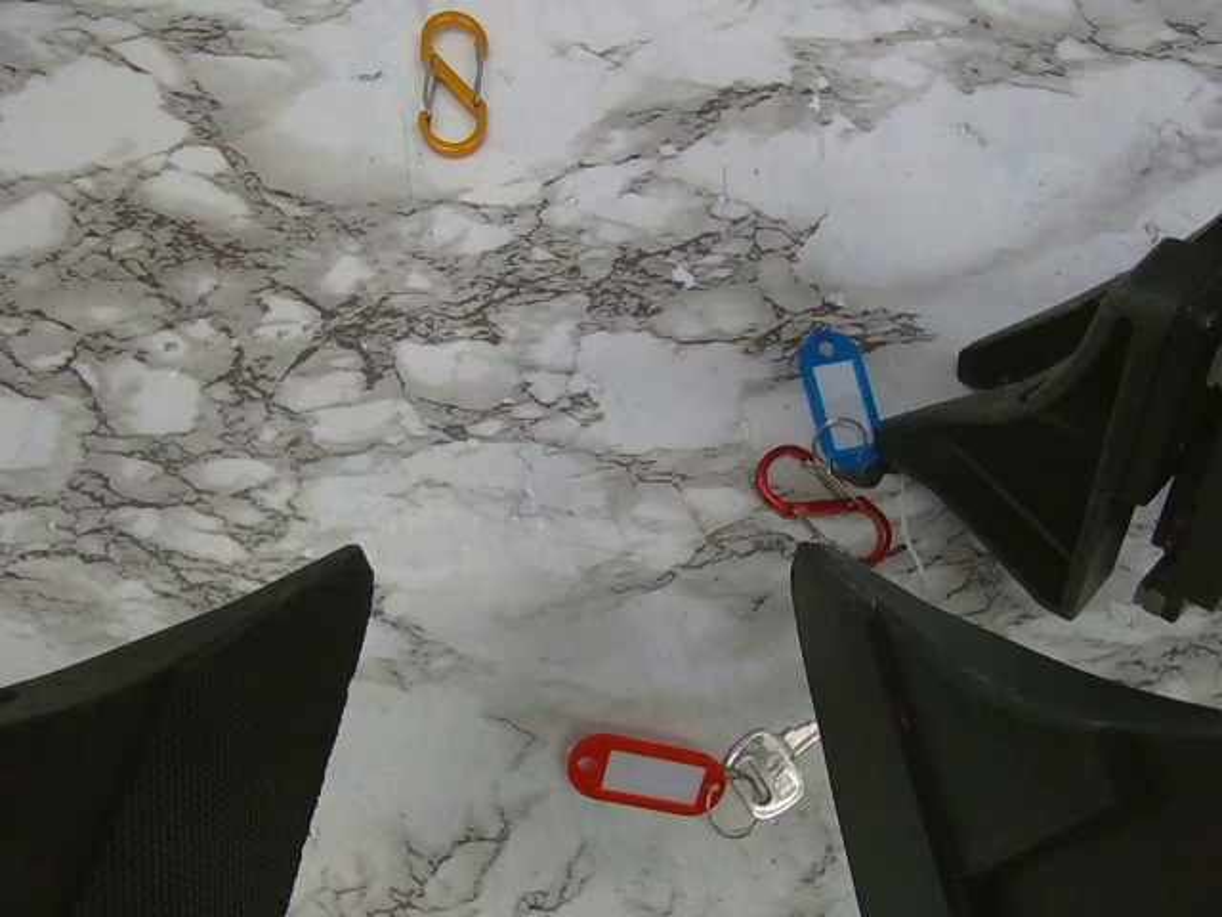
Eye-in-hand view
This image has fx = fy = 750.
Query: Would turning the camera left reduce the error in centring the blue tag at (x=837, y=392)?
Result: No
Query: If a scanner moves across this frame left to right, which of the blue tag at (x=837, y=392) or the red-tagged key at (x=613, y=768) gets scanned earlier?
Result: The red-tagged key
